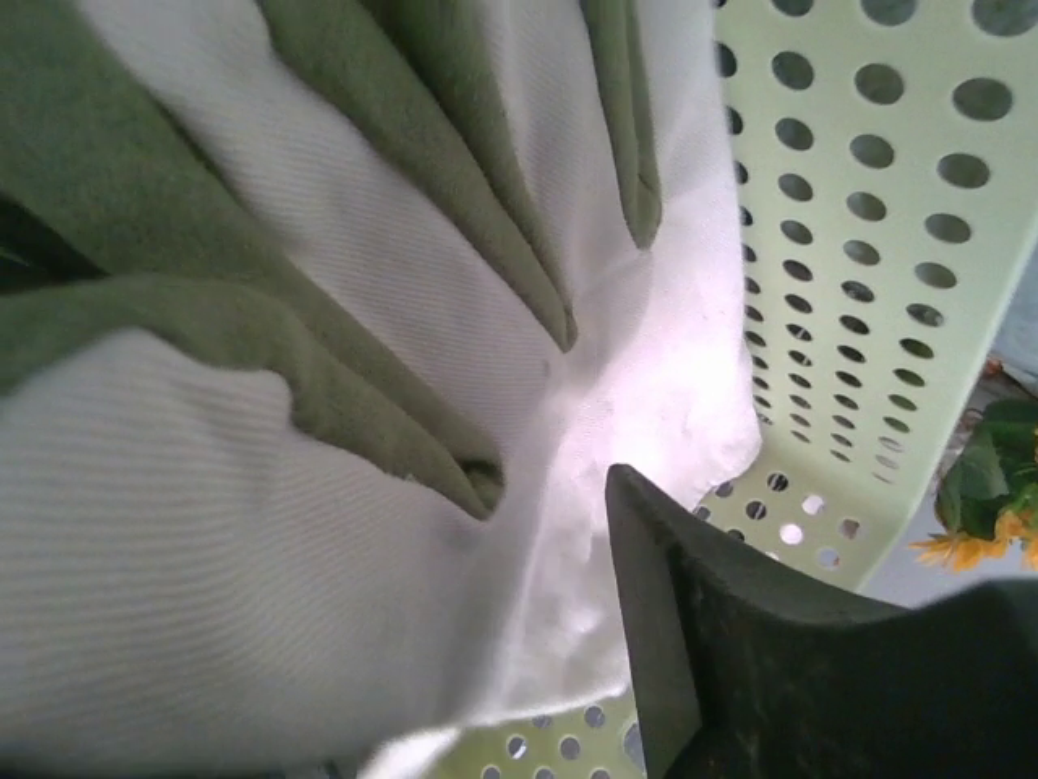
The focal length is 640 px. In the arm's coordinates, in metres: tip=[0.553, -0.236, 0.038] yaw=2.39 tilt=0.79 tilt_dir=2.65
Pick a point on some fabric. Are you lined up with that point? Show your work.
Fabric: pixel (232, 596)
Spot straight below the gripper: (503, 474)
Error right in the picture ≈ -0.066 m
Error up in the picture ≈ 0.056 m (measured in the arm's xy plane; from this camera angle, the point appears below the landing spot)
Picture right, in the arm's axes = (cos(yaw), sin(yaw)) = (cos(2.39), sin(2.39)) = (-0.731, 0.683)
Picture up, in the arm's axes = (-sin(yaw), cos(yaw)) = (-0.683, -0.731)
Move = error right × picture right + error up × picture up = -0.066 × (-0.731, 0.683) + 0.056 × (-0.683, -0.731) = (0.010, -0.086) m
New position = tip + move = (0.553, -0.236) + (0.010, -0.086) = (0.563, -0.322) m
Length of the move = √(0.010² + (-0.086)²) = 0.087 m
Lined up (within 0.02 m)? 0.087 ≥ 0.02, so no
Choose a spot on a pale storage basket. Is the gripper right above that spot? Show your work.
Pale storage basket: pixel (884, 114)
Spot straight below the gripper: (503, 474)
Error right in the picture ≈ 0.058 m
Error up in the picture ≈ 0.077 m
Picture right, in the arm's axes = (cos(yaw), sin(yaw)) = (cos(2.39), sin(2.39)) = (-0.731, 0.683)
Picture up, in the arm's axes = (-sin(yaw), cos(yaw)) = (-0.683, -0.731)
Move = error right × picture right + error up × picture up = 0.058 × (-0.731, 0.683) + 0.077 × (-0.683, -0.731) = (-0.095, -0.017) m
New position = tip + move = (0.553, -0.236) + (-0.095, -0.017) = (0.458, -0.253) m
Length of the move = √((-0.095)² + (-0.017)²) = 0.097 m
Lined up (within 0.02 m)? 0.097 ≥ 0.02, so no
